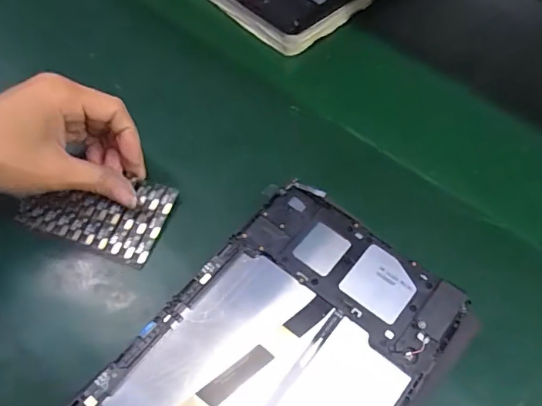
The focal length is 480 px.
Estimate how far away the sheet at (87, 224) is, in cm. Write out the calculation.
Edge pixels: (21, 200), (154, 248)
Real size ≈ 10.1 cm
Size in the image = √((154 - 21)² + (248 - 200)²) = 141 px
Distance from the camera = focal length · real size / size in the image = 480 · 10.1 / 141 = 34.4 cm
